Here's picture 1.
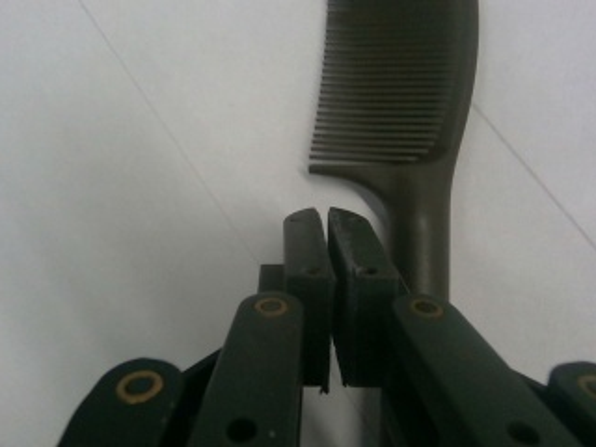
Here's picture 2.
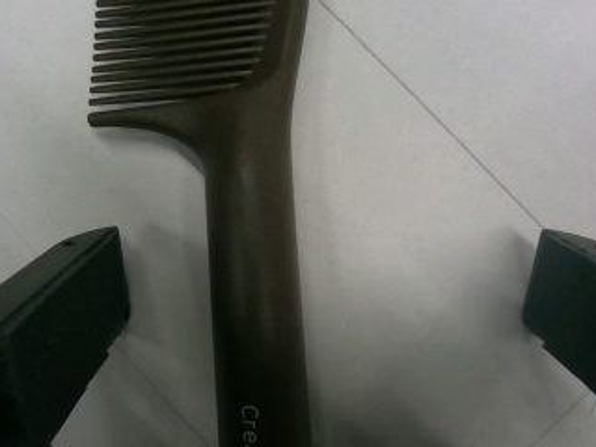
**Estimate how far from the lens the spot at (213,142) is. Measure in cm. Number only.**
8.5

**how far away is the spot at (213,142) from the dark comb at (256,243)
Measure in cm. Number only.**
2.3

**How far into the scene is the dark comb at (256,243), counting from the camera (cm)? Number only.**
8.1

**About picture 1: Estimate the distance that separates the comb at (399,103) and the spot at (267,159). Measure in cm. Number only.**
4.8

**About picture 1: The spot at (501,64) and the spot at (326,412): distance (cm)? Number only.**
13.1

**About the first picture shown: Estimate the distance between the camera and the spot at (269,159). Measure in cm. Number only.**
14.1

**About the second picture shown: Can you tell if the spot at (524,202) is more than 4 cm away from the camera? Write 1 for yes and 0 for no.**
1

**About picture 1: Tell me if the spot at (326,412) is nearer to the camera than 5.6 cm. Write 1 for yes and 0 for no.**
0

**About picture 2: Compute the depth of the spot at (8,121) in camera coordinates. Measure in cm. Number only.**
9.6

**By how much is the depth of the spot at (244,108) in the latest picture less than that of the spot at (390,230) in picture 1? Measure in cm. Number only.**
3.9

